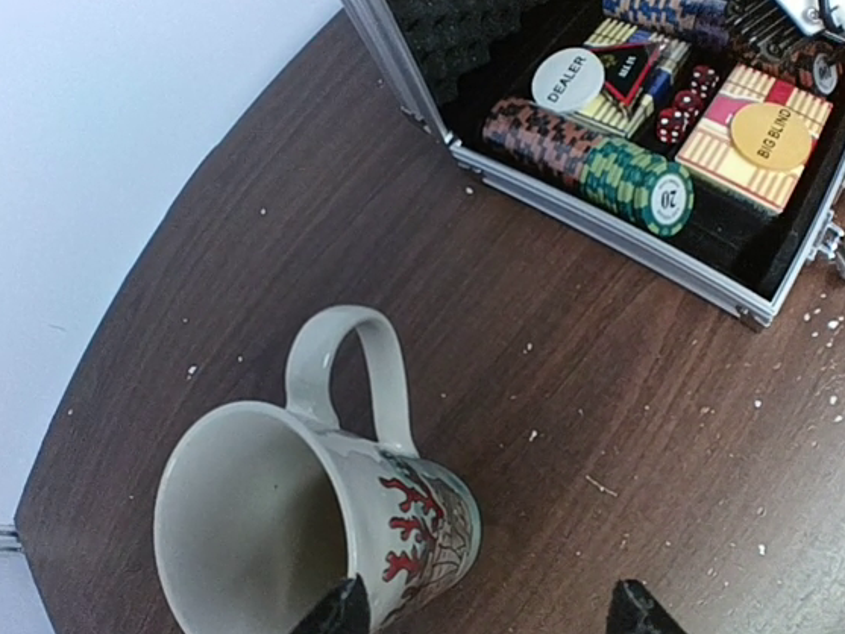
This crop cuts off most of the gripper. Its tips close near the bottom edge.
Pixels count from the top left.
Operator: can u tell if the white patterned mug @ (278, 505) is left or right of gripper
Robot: left
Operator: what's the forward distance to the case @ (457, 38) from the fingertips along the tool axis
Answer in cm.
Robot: 24.2cm
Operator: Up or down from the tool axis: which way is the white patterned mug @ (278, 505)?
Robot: down
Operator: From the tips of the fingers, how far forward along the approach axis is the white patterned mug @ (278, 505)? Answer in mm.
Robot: 99mm
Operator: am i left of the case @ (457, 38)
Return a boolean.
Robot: false
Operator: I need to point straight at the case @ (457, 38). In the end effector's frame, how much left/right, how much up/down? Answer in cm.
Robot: left: 1.8cm; up: 13.9cm
